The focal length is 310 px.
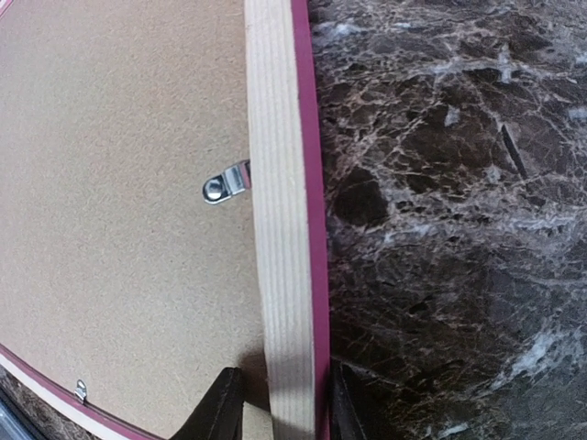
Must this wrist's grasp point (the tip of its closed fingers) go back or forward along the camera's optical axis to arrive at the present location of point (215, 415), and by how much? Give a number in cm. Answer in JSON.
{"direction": "back", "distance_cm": 2.8}

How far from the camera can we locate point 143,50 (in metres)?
0.100

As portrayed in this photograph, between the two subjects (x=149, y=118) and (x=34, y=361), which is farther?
(x=34, y=361)

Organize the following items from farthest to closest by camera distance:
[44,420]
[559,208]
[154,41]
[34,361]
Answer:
[44,420]
[34,361]
[154,41]
[559,208]

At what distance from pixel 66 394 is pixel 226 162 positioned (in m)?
0.174

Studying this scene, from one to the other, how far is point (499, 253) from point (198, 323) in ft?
0.320

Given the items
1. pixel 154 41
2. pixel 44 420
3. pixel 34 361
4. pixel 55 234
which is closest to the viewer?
pixel 154 41

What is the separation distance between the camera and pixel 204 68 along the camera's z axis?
0.092m

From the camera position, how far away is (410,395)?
0.087 m

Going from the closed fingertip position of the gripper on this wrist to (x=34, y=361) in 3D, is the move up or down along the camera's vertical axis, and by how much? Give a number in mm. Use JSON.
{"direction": "down", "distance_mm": 45}

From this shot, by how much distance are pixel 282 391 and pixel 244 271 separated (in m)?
0.038

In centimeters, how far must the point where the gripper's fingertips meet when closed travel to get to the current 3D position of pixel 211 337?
2.9

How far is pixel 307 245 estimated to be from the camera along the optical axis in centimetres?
7.6

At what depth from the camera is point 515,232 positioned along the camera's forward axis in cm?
7.4

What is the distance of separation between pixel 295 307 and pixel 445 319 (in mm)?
46

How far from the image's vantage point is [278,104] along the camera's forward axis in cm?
7.5

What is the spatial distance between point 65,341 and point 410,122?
18.6 cm

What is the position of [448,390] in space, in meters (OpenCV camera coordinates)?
(0.053, 0.055, 0.083)

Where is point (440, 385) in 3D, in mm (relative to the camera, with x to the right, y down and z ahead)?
(50, 53, 84)

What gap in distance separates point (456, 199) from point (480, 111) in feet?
0.090

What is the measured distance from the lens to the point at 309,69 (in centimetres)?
8.2

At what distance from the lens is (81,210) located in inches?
4.56

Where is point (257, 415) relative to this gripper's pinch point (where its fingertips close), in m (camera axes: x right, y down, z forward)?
(-0.010, 0.017, 0.003)

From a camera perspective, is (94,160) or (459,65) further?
(94,160)

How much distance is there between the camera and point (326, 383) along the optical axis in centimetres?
8.6

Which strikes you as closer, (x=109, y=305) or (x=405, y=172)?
(x=405, y=172)

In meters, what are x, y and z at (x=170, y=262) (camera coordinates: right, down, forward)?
(-0.039, 0.014, 0.101)
